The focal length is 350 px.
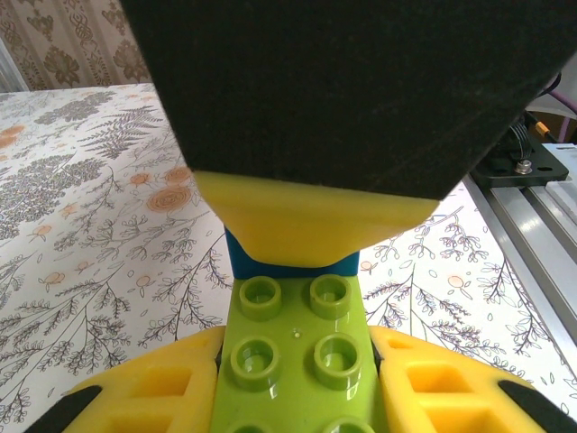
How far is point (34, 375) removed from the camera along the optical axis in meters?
0.189

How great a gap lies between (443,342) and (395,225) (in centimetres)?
16.1

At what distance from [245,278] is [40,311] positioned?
0.206 meters

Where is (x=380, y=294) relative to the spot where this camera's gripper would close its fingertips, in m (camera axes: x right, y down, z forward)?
(0.052, 0.013, 0.119)

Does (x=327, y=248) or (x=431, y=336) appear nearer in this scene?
(x=327, y=248)

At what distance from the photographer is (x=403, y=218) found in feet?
0.168

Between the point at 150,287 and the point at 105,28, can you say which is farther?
the point at 105,28

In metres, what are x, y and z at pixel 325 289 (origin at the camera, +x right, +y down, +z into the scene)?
(0.008, 0.017, 0.084)

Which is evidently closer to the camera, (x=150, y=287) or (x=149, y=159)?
(x=150, y=287)

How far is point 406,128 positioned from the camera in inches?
1.63

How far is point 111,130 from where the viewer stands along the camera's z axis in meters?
0.448

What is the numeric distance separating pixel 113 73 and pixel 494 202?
2.230ft

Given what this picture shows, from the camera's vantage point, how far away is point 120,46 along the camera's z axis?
2.050ft

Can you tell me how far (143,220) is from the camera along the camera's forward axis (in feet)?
0.954

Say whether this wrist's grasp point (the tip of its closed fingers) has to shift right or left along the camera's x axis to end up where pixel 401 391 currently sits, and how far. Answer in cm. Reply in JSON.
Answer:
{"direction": "right", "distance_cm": 1.7}

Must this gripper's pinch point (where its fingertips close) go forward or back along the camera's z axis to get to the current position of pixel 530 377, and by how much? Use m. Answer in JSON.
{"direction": "forward", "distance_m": 0.073}

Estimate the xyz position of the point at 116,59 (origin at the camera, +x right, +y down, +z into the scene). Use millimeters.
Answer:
(-321, -290, 640)

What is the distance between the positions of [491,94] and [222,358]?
6.6cm

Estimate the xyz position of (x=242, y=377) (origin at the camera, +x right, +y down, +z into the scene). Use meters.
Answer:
(-0.009, 0.029, 0.064)

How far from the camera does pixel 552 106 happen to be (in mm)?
383

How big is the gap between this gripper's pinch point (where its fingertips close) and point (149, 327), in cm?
14.6

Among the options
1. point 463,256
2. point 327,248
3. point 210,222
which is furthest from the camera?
point 210,222

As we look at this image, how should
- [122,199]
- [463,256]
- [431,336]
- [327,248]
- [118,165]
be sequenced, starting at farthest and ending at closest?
[118,165]
[122,199]
[463,256]
[431,336]
[327,248]

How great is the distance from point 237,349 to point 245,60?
54 mm

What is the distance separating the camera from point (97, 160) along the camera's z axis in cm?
38.6

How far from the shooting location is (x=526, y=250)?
0.231m

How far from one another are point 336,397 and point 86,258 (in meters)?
0.254
